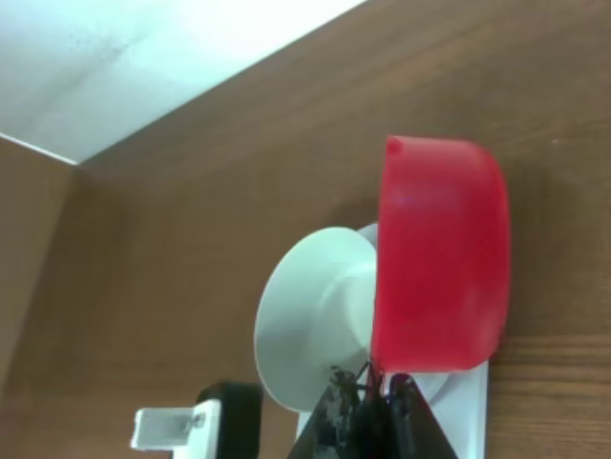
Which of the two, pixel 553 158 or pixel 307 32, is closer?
pixel 553 158

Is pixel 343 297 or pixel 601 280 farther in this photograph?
pixel 343 297

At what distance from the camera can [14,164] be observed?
3.389 ft

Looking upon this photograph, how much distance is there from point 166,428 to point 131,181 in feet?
2.12

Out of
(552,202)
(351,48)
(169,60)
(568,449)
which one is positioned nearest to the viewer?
(568,449)

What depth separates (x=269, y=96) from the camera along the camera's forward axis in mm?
675

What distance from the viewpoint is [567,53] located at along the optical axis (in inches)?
14.84

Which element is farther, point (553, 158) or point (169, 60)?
point (169, 60)

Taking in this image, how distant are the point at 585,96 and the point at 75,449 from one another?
0.70 metres

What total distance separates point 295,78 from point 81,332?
0.48 meters

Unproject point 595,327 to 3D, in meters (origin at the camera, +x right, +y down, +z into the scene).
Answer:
(0.173, 0.059, 0.302)

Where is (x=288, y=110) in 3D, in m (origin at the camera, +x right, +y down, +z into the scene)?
(-0.017, -0.139, 0.629)

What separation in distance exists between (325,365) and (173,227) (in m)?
0.41

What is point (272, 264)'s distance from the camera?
0.55 meters

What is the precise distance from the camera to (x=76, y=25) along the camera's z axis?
724 mm

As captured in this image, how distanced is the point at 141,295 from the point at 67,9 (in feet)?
1.21

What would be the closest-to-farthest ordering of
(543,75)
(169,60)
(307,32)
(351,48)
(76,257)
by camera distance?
(543,75), (351,48), (307,32), (169,60), (76,257)

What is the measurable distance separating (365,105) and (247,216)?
0.18 metres

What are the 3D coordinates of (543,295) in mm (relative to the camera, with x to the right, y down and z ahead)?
(154, 43, 332)

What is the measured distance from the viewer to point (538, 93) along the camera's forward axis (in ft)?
1.26

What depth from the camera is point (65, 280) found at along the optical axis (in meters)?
0.94

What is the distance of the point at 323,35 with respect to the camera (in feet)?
2.07

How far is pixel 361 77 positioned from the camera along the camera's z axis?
55.3 centimetres
